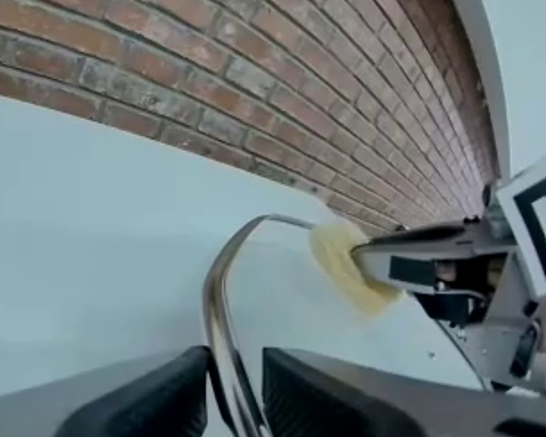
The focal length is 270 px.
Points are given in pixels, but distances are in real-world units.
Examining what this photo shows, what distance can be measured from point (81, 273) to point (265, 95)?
53.5cm

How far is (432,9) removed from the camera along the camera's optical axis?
630mm

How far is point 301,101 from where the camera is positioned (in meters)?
0.63

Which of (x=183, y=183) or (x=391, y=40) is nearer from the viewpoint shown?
(x=183, y=183)

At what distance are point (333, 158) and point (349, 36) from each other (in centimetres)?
34.9

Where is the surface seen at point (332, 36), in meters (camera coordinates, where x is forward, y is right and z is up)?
(0.558, 0.145, 0.415)

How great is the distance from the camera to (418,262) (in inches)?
7.42

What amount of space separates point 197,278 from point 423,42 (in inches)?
35.63

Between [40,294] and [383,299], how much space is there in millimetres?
258

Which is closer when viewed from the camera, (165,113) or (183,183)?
(183,183)

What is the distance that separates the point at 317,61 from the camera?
0.58m

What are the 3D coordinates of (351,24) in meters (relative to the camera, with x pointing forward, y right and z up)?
(0.558, 0.197, 0.453)

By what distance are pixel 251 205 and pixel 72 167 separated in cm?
26.8

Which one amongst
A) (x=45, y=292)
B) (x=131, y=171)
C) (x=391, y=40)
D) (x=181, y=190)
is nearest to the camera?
(x=45, y=292)

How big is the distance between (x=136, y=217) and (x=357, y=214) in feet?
3.24

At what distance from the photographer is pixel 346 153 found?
32.96 inches

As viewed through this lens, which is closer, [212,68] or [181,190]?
[181,190]

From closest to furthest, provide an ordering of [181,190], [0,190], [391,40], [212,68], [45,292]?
[45,292], [0,190], [181,190], [212,68], [391,40]

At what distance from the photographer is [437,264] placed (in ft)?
0.59

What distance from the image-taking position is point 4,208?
0.15 m

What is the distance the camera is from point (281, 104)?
2.013ft

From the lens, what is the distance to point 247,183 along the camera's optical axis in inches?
20.00

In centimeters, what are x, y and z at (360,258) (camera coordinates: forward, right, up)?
(22.8, 7.4, -3.4)
